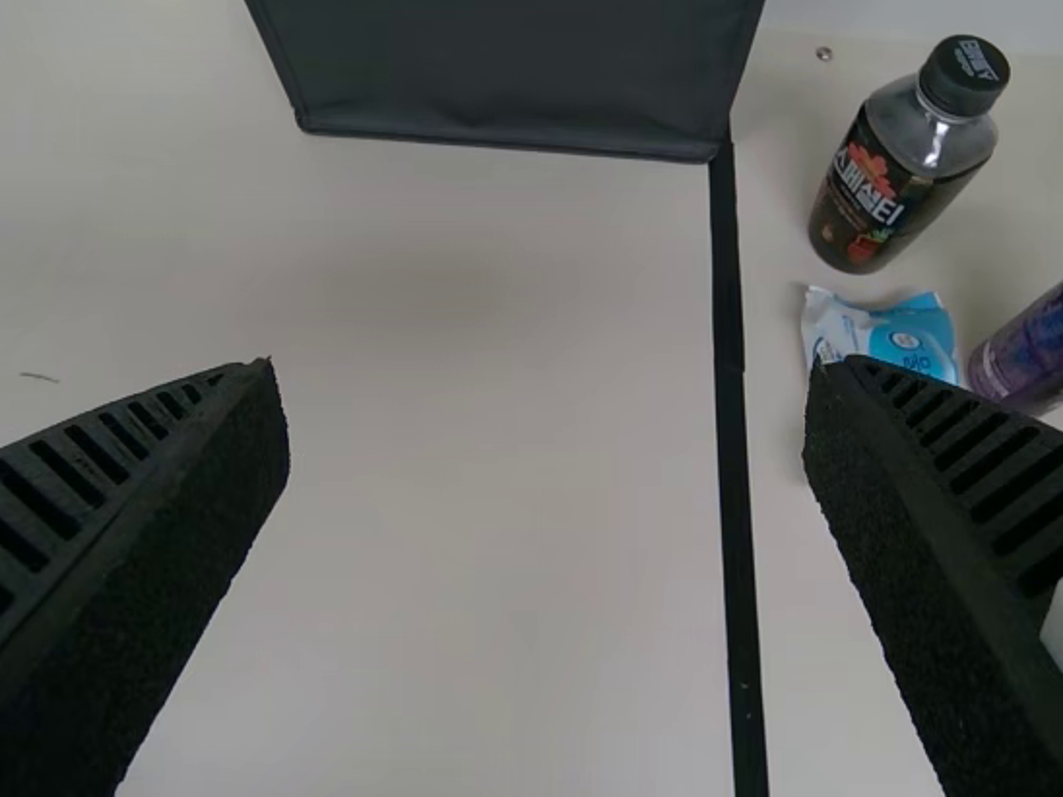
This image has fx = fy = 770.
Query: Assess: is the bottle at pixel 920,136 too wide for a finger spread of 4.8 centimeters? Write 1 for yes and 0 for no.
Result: 1
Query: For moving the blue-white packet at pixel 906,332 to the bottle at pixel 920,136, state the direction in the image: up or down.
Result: up
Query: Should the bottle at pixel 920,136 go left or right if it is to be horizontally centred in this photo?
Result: left
